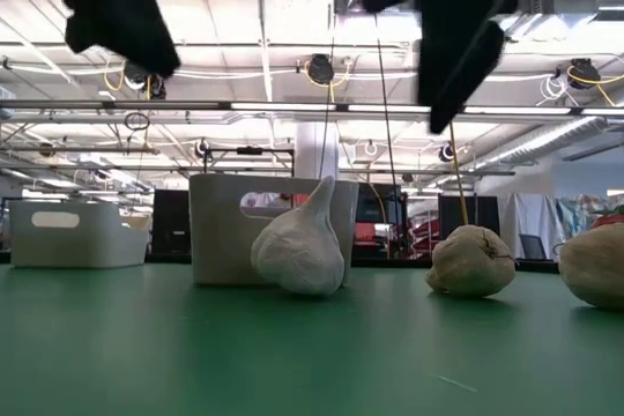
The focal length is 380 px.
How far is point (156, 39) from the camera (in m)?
0.310
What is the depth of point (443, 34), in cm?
21.5
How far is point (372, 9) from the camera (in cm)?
30.5
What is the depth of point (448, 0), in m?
0.214
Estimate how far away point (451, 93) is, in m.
0.295
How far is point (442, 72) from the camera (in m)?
0.218
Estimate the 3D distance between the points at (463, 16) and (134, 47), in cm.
26.4
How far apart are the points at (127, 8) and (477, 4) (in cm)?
24.6
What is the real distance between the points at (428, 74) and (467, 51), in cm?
2.3
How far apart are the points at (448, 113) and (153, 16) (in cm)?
24.9
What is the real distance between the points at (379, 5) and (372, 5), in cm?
0.6
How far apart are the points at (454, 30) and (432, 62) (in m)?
0.019
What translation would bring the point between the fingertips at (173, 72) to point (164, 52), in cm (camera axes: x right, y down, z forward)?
-0.2, -0.8, -2.2
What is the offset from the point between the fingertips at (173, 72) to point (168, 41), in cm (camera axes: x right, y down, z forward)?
0.1, -1.8, -2.2
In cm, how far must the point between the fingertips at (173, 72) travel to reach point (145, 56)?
3.0
